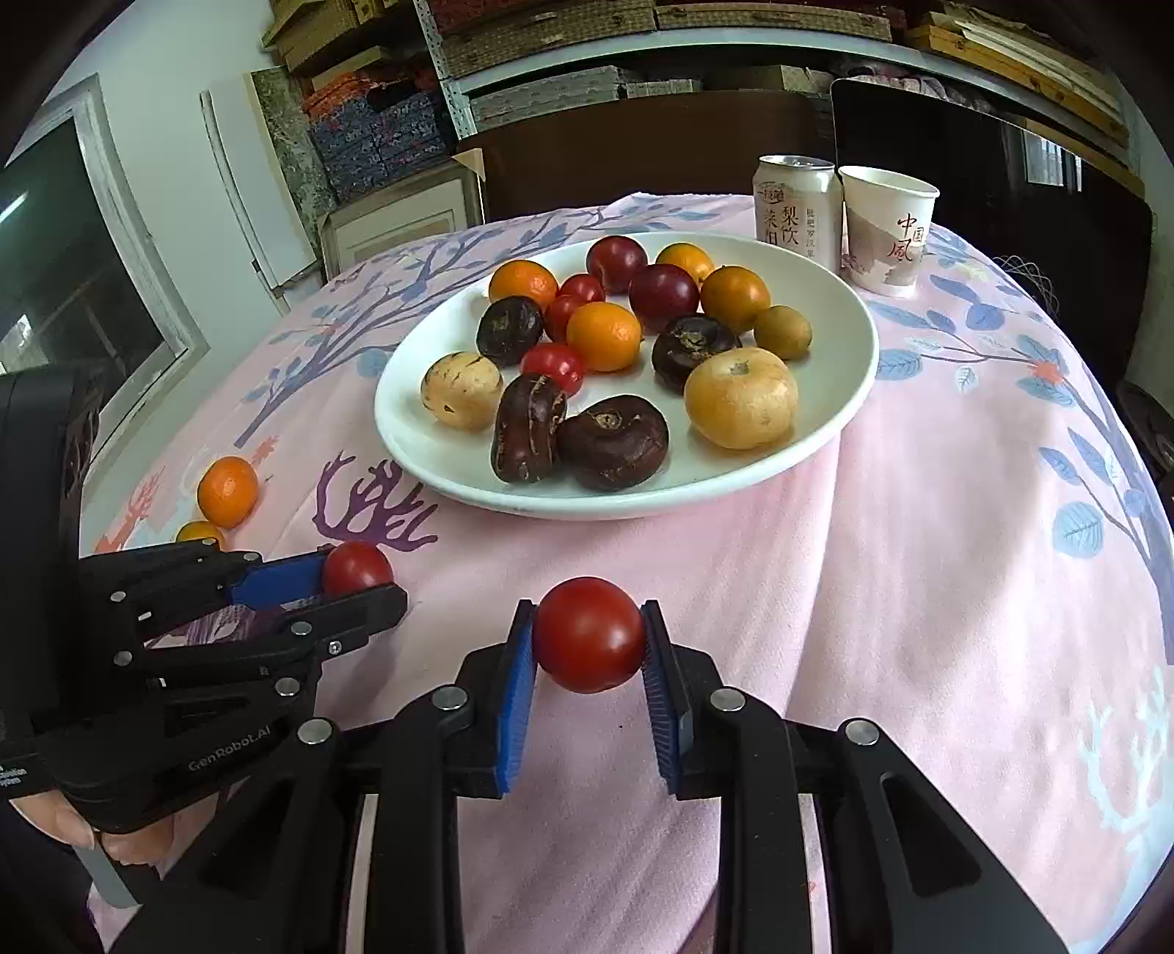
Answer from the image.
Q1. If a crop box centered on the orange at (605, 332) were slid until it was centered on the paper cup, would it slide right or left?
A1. right

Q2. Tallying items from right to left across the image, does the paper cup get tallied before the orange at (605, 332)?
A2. yes

